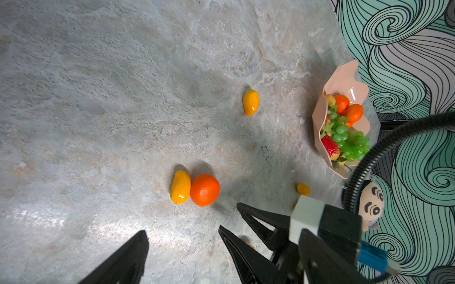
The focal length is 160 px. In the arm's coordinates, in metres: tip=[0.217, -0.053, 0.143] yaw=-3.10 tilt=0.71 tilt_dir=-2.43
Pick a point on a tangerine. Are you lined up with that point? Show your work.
Tangerine: pixel (204, 192)
Going straight down, the gripper lands at: (165, 181)
Error right in the picture ≈ 0.042 m
Error up in the picture ≈ -0.014 m
Picture right, in the arm's axes = (cos(yaw), sin(yaw)) = (cos(-3.10), sin(-3.10)) = (-0.999, -0.042)
Picture up, in the arm's axes = (-sin(yaw), cos(yaw)) = (0.042, -0.999)
Move = error right * picture right + error up * picture up = 0.042 * (-0.999, -0.042) + (-0.014) * (0.042, -0.999) = (-0.043, 0.012) m
Target = tip + move = (0.217, -0.053) + (-0.043, 0.012) = (0.174, -0.041) m
Length of the move = sqrt((-0.043)^2 + 0.012^2) = 0.045 m
Lined up (within 0.02 m)? 0.045 >= 0.02, so no
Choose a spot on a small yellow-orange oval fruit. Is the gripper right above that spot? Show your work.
Small yellow-orange oval fruit: pixel (252, 97)
Going straight down, the gripper lands at: (165, 181)
Error right in the picture ≈ 0.132 m
Error up in the picture ≈ 0.115 m
Picture right, in the arm's axes = (cos(yaw), sin(yaw)) = (cos(-3.10), sin(-3.10)) = (-0.999, -0.042)
Picture up, in the arm's axes = (-sin(yaw), cos(yaw)) = (0.042, -0.999)
Move = error right * picture right + error up * picture up = 0.132 * (-0.999, -0.042) + 0.115 * (0.042, -0.999) = (-0.127, -0.120) m
Target = tip + move = (0.217, -0.053) + (-0.127, -0.120) = (0.090, -0.173) m
Length of the move = sqrt((-0.127)^2 + (-0.120)^2) = 0.175 m
Lined up (within 0.02 m)? 0.175 >= 0.02, so no
